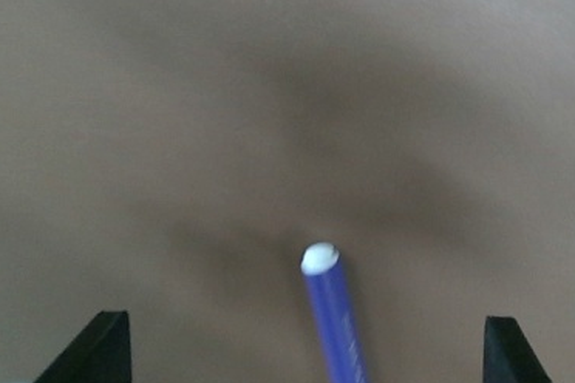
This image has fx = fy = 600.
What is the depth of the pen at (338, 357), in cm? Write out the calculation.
True size: about 1.7 cm
Edges: (325, 361), (363, 351)
Size in pixels = sqrt((363 - 325)^2 + (361 - 351)^2) = 39 px
Distance = focal length * true size / size in pixels = 600 * 1.7 / 39 = 26.2 cm
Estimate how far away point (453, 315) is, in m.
0.252
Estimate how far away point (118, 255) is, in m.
0.261
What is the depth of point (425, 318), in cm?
25.4
